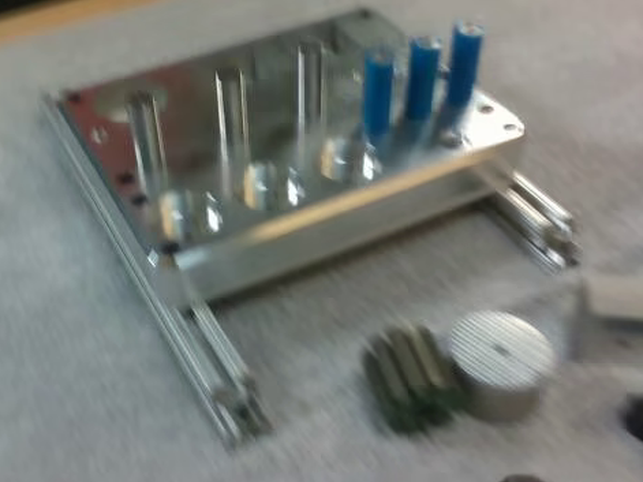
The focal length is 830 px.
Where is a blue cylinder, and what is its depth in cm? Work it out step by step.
Location: (468, 33)
Edges: (456, 107), (470, 24)
Apparent size = sqrt((470 - 456)^2 + (107 - 24)^2) = 84 px
Real size: about 5.0 cm
Depth = focal length * real size / apparent size = 830 * 5.0 / 84 = 49.4 cm
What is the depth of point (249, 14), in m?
0.713
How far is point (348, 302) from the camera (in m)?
0.473
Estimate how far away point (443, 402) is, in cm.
39.3
